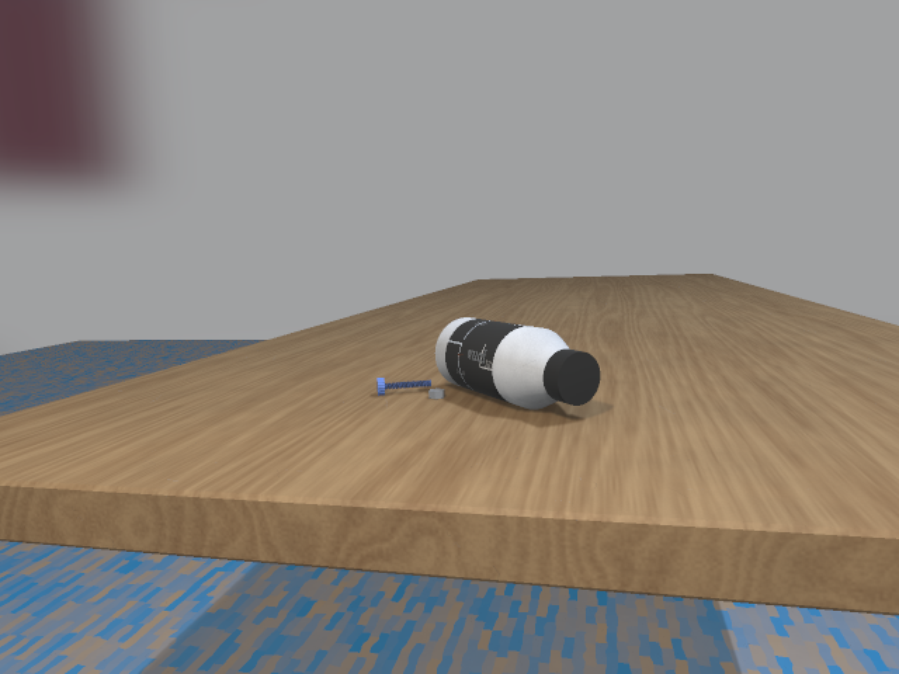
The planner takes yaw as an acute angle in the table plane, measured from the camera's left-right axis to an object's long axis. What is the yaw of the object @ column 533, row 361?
~61 degrees.
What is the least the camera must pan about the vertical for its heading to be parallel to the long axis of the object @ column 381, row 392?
~81 degrees.
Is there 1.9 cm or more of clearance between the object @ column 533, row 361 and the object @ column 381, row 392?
No.
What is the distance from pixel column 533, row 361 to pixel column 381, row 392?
~12.1 cm.
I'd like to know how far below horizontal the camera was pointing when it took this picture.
~8 degrees.
